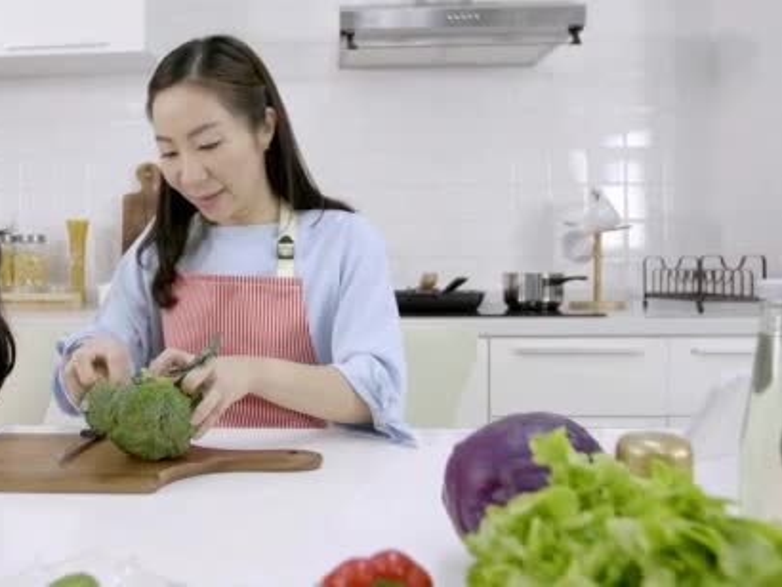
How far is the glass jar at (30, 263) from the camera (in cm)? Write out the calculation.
Edge pixels: (31, 234), (30, 292)
True span ≈ 18.1 cm
Apparent span = √((31 - 30)² + (292 - 234)²) = 58 px
Focal length ≈ 920 px
Depth = focal length × true span / apparent span = 920 × 18.1 / 58 = 287.1 cm
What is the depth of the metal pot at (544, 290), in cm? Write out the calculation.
Edge pixels: (502, 278), (587, 278)
True span ≈ 23.6 cm
Apparent span = 587 - 502 = 85 px
Depth = focal length × true span / apparent span = 920 × 23.6 / 85 = 255.4 cm
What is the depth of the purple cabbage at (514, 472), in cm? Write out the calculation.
Edge pixels: (446, 512), (582, 426)
True span ≈ 10.6 cm
Apparent span = √((582 - 446)² + (512 - 426)²) = 161 px
Depth = focal length × true span / apparent span = 920 × 10.6 / 161 = 60.6 cm
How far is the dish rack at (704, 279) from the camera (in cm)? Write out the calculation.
Edge pixels: (641, 276), (768, 276)
True span ≈ 37.9 cm
Apparent span = 768 - 641 = 127 px
Depth = focal length × true span / apparent span = 920 × 37.9 / 127 = 274.6 cm
